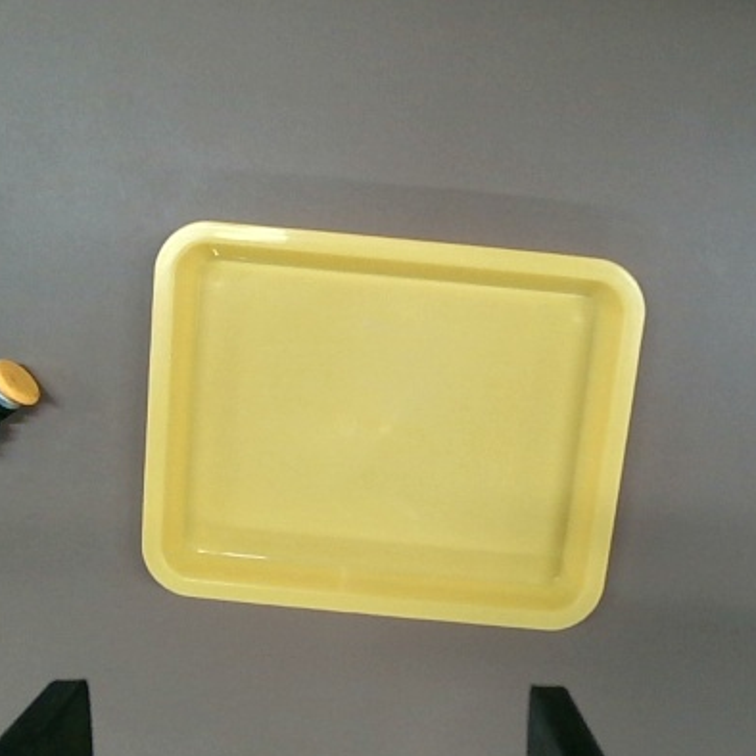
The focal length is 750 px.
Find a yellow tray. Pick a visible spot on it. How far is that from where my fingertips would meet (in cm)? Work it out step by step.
Where the fingertips would meet: at (318, 701), depth ≈ 16.4 cm
Yellow tray: at (390, 419), depth ≈ 54.3 cm
Ahead = object depth − fingertip depth = 54.3 − 16.4 = 37.9 cm
Right of the fingertips ≈ 2.7 cm
Down from the fingertips ≈ -6.8 cm
Straight-line distance = √(ahead² + right² + down²) = √(37.9² + 2.7² + (-6.8)²) = 38.6 cm
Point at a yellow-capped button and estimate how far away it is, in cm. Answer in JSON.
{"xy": [14, 380], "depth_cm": 52.2}
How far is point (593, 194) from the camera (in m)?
0.515
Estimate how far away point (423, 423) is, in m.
0.543
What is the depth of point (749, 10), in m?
0.495
